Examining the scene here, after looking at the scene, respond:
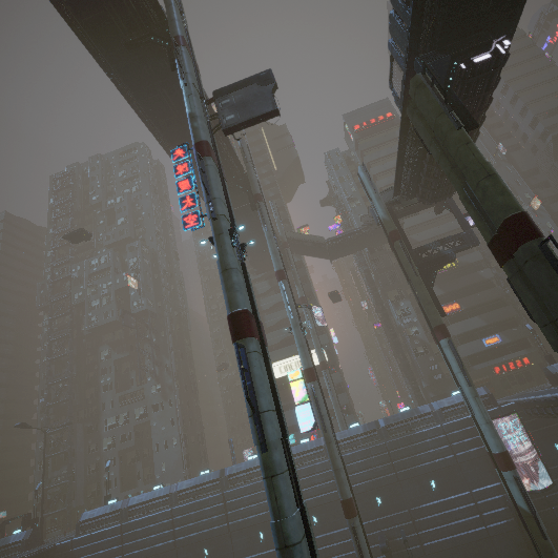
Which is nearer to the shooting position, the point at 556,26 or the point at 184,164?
the point at 184,164

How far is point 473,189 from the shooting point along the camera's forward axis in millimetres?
12739

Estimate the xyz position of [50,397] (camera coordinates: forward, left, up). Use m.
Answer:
(60.38, 39.00, -20.42)

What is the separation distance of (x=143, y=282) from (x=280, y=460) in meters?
58.8

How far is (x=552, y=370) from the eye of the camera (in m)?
33.4

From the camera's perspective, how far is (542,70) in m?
55.8

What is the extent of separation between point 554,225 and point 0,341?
348ft

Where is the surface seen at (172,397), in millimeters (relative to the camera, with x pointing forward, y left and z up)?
(56828, 17330, -19617)

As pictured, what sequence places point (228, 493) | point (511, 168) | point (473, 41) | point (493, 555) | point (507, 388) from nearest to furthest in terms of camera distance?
point (473, 41) < point (493, 555) < point (228, 493) < point (507, 388) < point (511, 168)

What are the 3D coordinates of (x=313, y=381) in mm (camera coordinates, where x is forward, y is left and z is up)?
(25830, -2759, -7924)

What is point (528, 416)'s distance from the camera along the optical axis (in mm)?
31728

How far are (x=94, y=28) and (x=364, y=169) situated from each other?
2300 cm

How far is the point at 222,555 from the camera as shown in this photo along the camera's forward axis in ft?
113

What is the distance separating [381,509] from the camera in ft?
106

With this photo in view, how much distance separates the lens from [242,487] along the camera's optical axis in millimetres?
36080

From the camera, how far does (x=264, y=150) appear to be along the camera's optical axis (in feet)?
228

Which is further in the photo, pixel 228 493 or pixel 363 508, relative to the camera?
pixel 228 493

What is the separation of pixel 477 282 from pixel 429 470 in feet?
89.2

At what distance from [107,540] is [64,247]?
61.5m

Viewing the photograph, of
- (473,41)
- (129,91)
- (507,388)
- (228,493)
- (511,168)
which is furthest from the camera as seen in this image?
(511,168)

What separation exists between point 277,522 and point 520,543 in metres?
33.1

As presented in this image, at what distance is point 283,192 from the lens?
74.9 m

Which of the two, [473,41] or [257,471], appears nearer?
[473,41]
